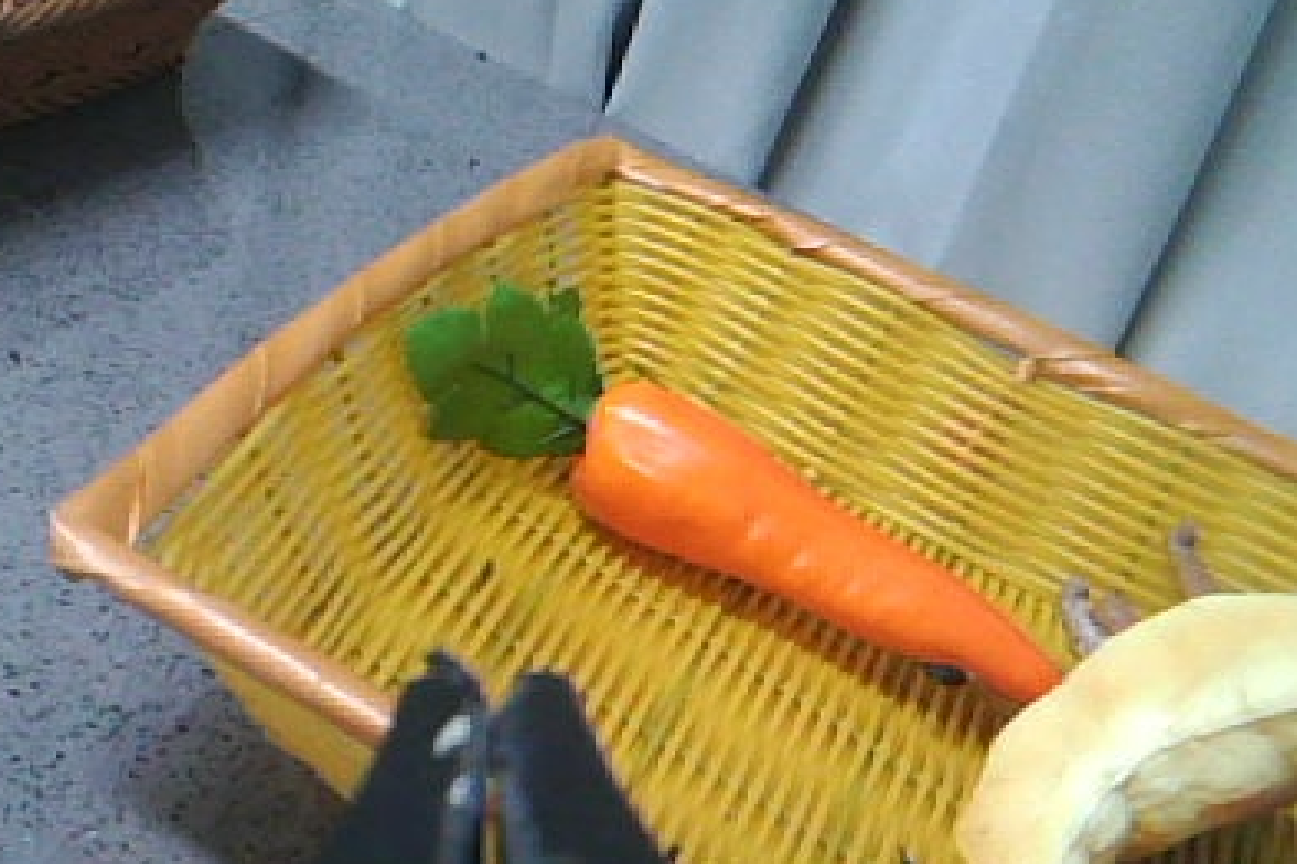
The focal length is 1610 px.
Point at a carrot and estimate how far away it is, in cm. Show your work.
Position in the image: (673, 478)
Edges: (421, 319), (1049, 660)
Size in pixels = sqrt((1049 - 421)^2 + (660 - 319)^2) = 715 px
True size ≈ 18.0 cm
Depth = focal length * true size / size in pixels = 1610 * 18.0 / 715 = 40.5 cm
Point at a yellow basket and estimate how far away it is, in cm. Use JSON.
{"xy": [292, 528], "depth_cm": 36.2}
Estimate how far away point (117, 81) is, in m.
0.591
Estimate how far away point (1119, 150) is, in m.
0.629
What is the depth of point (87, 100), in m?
0.587
